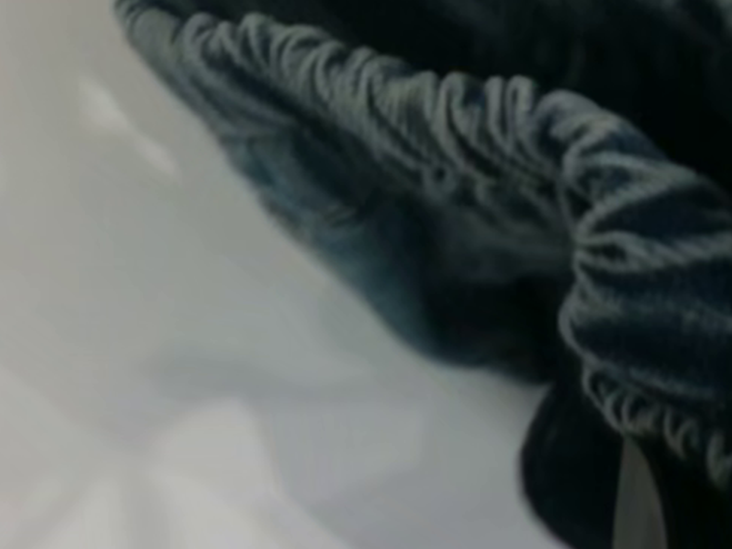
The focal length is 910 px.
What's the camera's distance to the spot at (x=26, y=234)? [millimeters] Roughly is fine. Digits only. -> 182
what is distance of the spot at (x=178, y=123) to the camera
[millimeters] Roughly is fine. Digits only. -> 194
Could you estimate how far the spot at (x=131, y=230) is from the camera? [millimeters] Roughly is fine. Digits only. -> 193
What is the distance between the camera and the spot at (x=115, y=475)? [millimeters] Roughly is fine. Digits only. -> 199
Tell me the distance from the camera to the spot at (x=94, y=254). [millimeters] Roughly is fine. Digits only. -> 190
